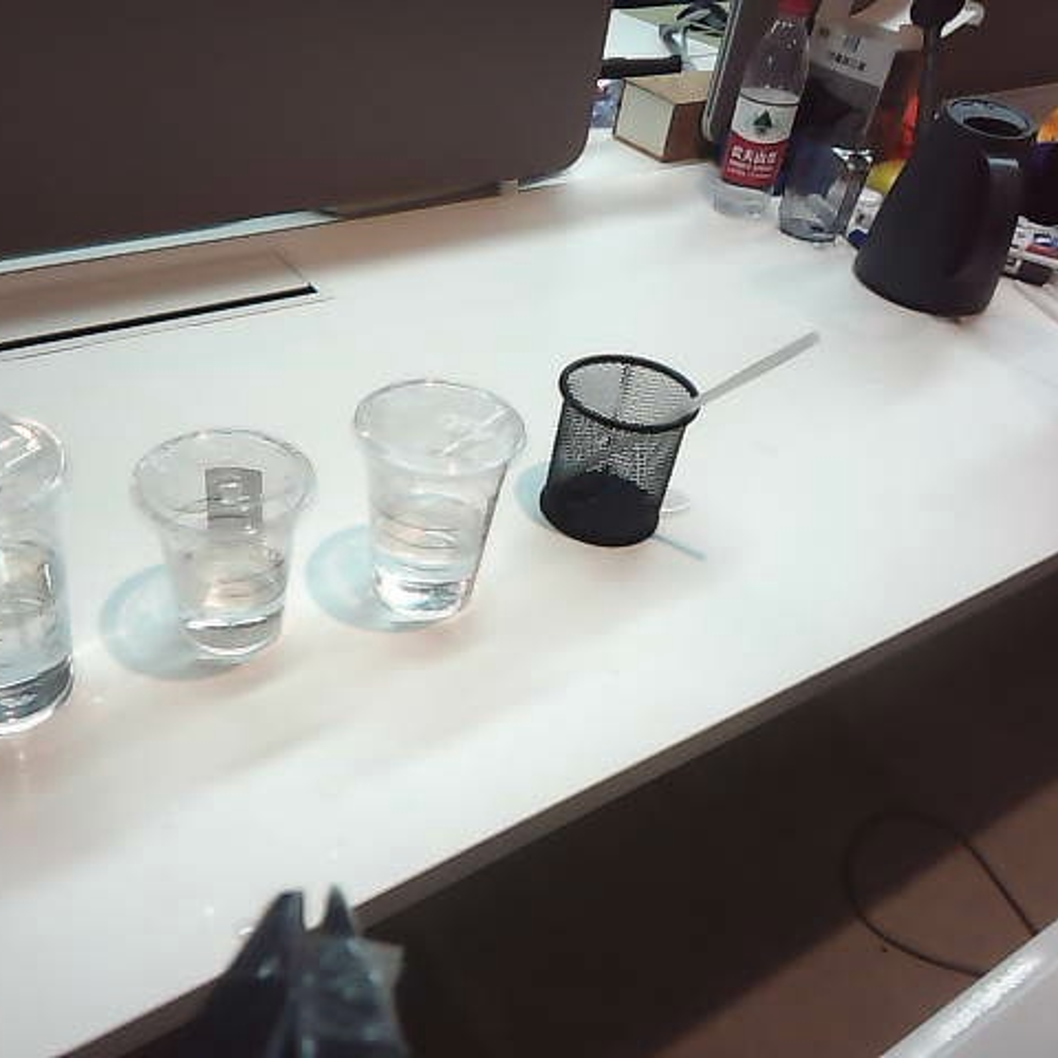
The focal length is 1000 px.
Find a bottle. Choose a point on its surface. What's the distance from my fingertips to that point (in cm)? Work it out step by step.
Where the fingertips would meet: pixel (311, 932), depth ≈ 9.5 cm
Bottle: pixel (774, 78), depth ≈ 107.8 cm
Forward = object depth - fingertip depth = 107.8 - 9.5 = 98.3 cm
Right of the fingertips ≈ 40.1 cm
Down from the fingertips ≈ -52.4 cm
Total distance = √(forward² + right² + down²) = √(98.3² + 40.1² + (-52.4)²) = 118.4 cm
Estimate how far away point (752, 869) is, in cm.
138.1
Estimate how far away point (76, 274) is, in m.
0.931
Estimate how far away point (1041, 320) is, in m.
1.016
